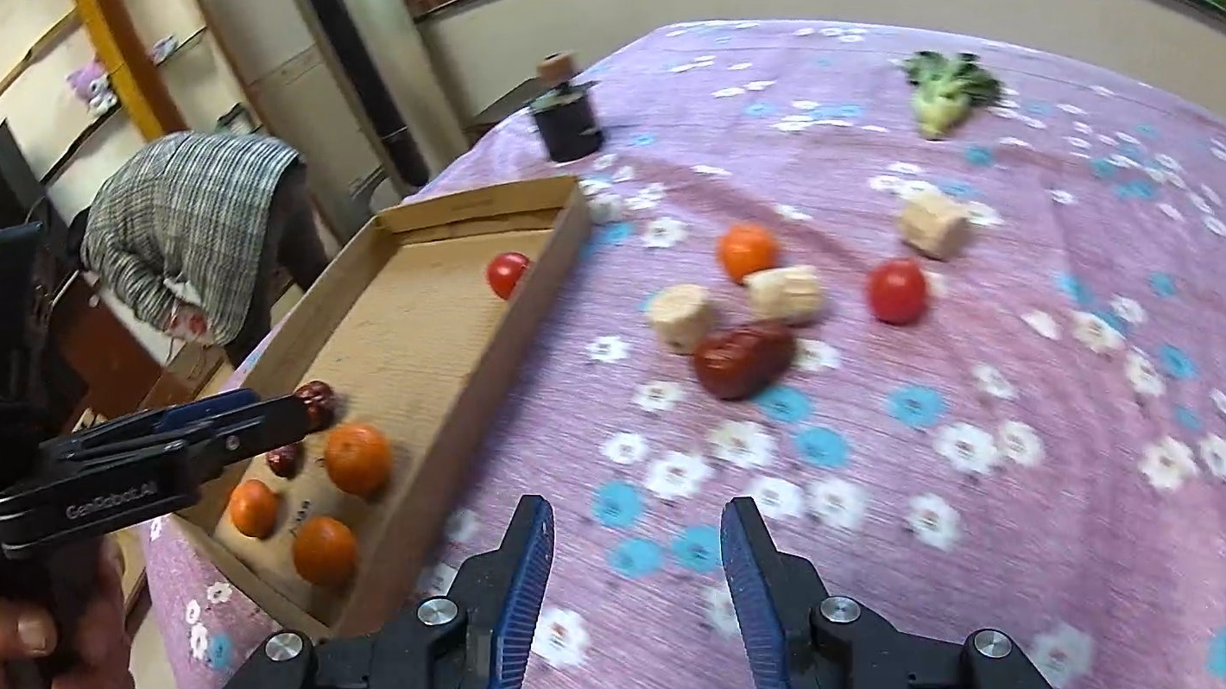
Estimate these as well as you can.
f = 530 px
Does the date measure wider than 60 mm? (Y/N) N
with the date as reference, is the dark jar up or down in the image up
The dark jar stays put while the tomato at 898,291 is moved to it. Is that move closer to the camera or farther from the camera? farther
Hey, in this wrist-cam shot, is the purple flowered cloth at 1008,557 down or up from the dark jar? down
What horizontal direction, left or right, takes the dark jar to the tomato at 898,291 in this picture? right
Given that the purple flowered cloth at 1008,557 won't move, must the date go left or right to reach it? right
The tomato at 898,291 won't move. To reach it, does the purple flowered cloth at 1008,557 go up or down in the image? up
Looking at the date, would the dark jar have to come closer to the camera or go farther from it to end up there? closer
